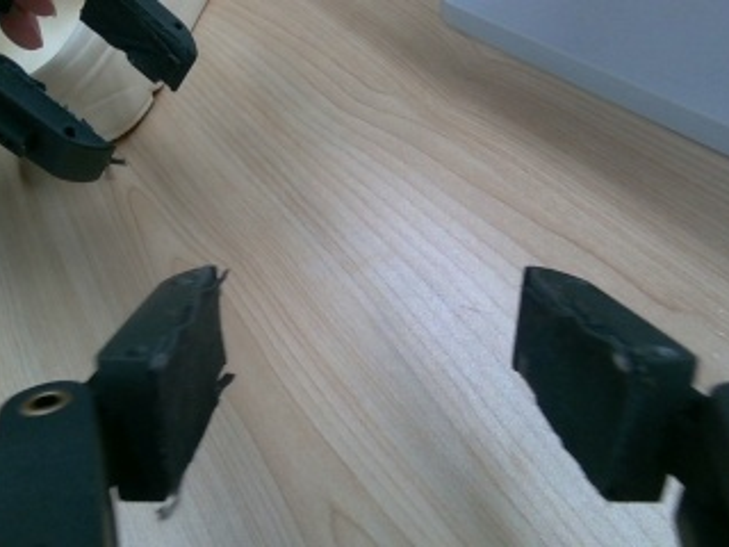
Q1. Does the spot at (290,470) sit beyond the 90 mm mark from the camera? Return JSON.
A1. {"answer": true}

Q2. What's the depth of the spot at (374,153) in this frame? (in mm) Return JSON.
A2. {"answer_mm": 228}

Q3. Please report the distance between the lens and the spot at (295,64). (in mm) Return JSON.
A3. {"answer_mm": 271}

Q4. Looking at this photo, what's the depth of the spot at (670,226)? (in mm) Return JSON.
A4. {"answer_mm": 184}

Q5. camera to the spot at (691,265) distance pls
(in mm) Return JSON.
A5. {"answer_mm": 176}

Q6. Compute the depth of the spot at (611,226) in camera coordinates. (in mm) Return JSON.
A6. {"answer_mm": 188}

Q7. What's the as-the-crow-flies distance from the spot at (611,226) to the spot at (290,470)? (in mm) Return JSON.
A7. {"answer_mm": 144}

